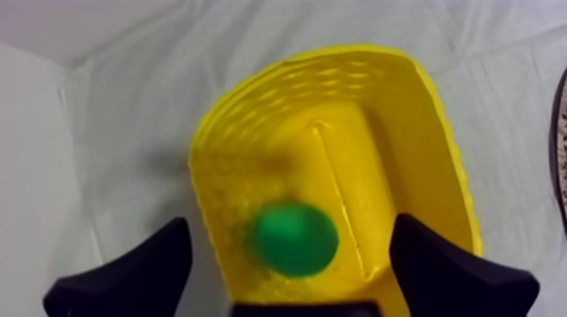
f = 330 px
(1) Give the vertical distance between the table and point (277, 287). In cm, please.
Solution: 5.1cm.
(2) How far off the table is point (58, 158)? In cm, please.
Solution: 3.6cm.
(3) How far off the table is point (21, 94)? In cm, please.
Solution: 10.2cm.
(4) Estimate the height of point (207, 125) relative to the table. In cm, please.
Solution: 11.0cm.
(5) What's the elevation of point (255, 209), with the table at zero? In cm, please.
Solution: 3.7cm.
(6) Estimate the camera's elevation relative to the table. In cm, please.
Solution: 33.9cm.
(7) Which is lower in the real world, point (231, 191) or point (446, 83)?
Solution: Point (446, 83).
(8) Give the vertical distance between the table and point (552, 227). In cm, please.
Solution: 0.0cm.
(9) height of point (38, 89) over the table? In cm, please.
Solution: 6.8cm.
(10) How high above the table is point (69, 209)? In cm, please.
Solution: 3.0cm.
